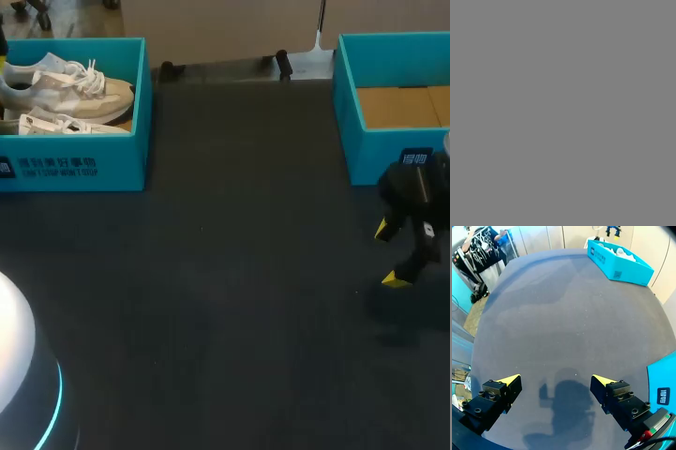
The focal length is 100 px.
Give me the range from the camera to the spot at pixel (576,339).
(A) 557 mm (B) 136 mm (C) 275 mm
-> C
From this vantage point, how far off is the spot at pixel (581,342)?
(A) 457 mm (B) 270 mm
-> B
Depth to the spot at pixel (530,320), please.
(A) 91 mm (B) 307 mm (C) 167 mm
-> B
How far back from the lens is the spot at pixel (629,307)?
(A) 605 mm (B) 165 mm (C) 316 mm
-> C
